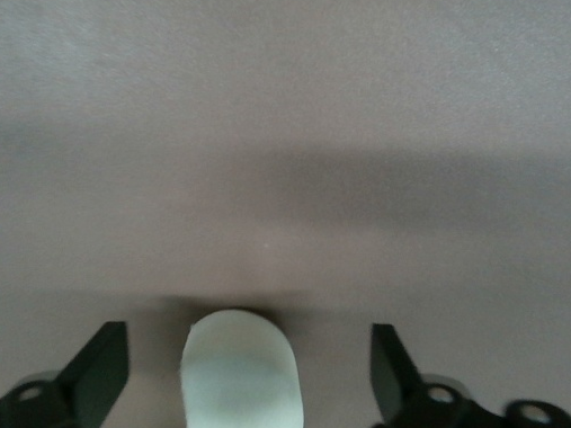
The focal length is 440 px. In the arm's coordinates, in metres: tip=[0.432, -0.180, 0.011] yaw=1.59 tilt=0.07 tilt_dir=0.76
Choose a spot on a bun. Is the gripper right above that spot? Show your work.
Bun: at (241, 379)
Spot straight below the gripper: (248, 348)
Offset right in the picture ≈ -0.003 m
Offset up in the picture ≈ -0.007 m
Picture right, in the arm's axes = (cos(yaw), sin(yaw)) = (cos(1.59), sin(1.59)) = (-0.019, 1.000)
Picture up, in the arm's axes = (-sin(yaw), cos(yaw)) = (-1.000, -0.019)
Move = offset right × picture right + offset up × picture up = -0.003 × (-0.019, 1.000) + (-0.007) × (-1.000, -0.019) = (0.007, -0.003) m
Target = tip + move = (0.432, -0.180) + (0.007, -0.003) = (0.439, -0.183) m
Distance to move = √(0.007² + (-0.003)²) = 0.008 m
Lined up (within 0.02 m)? 0.008 < 0.02, so yes
